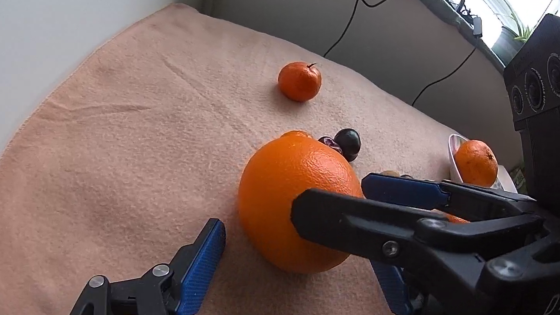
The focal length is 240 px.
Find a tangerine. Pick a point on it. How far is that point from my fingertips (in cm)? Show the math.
Where the fingertips would meet: pixel (294, 221), depth ≈ 13.1 cm
Tangerine: pixel (300, 79), depth ≈ 20.8 cm
Forward = object depth - fingertip depth = 20.8 - 13.1 = 7.7 cm
Right of the fingertips ≈ 0.5 cm
Down from the fingertips ≈ -10.6 cm
Distance = √(forward² + right² + down²) = √(7.7² + 0.5² + (-10.6)²) = 13.1 cm
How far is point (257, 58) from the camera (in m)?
0.245
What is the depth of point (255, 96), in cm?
20.5
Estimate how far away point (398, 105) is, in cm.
33.0
